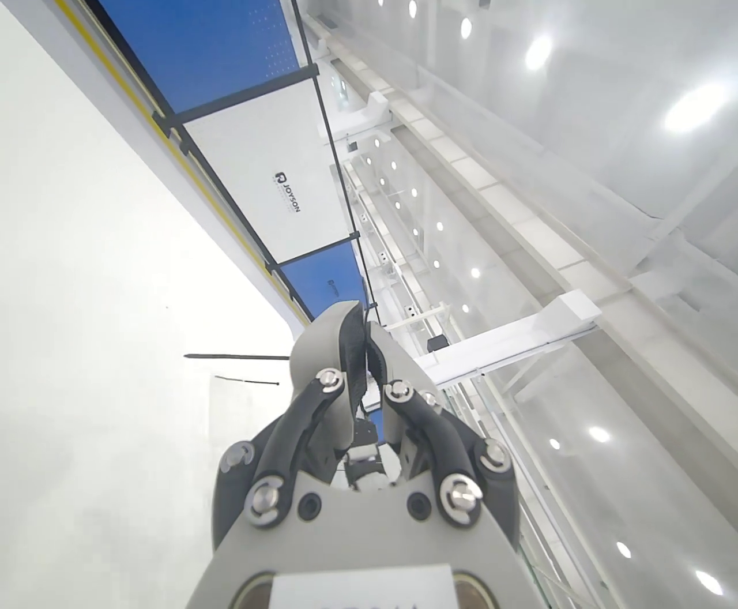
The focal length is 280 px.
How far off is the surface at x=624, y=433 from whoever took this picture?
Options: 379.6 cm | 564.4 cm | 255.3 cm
255.3 cm

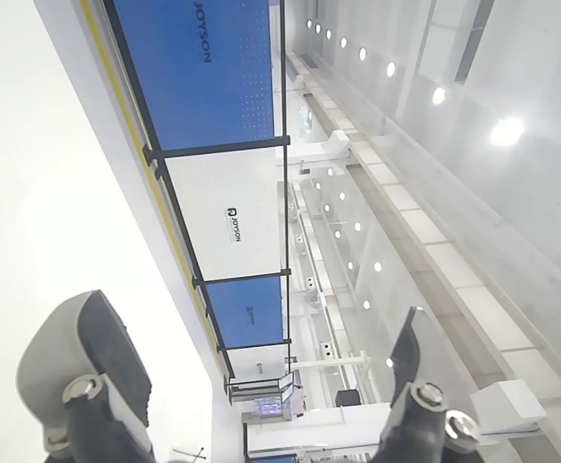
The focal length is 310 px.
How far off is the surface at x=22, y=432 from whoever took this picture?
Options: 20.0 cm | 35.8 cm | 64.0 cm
20.0 cm

